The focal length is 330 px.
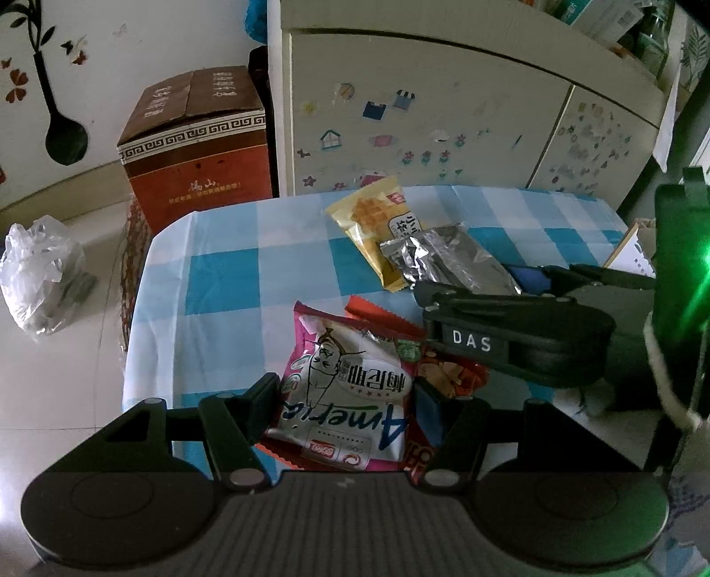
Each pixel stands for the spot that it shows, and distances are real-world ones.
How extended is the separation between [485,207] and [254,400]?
0.28 m

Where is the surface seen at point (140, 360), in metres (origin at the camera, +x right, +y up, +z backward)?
(-0.135, -0.037, -0.186)

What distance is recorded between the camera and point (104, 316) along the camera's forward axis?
49.9 centimetres

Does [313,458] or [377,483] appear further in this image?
[313,458]

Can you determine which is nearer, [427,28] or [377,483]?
[377,483]

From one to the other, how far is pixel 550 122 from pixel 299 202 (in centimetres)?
26.6

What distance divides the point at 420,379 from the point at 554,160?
0.32 m

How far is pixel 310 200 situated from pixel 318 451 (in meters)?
0.21

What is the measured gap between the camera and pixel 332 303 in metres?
0.22

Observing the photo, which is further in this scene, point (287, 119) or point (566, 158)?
point (566, 158)

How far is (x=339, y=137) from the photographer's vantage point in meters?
0.24

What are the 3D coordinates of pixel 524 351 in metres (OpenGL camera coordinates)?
(0.062, -0.016, -0.101)

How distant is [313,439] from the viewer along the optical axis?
122 mm

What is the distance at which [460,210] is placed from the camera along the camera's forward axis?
0.921 feet

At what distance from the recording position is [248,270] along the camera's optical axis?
0.751 ft

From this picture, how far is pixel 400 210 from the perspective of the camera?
0.24m

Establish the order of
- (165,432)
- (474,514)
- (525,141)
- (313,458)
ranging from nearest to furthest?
(474,514) < (165,432) < (313,458) < (525,141)

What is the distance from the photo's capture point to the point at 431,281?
202mm

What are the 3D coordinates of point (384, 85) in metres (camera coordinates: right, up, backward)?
(0.029, 0.163, -0.206)

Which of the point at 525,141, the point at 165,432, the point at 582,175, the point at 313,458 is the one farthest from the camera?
the point at 582,175

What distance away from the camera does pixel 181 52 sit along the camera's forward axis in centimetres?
44.5

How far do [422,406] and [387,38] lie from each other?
0.23m

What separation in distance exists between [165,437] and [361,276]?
18.0 cm
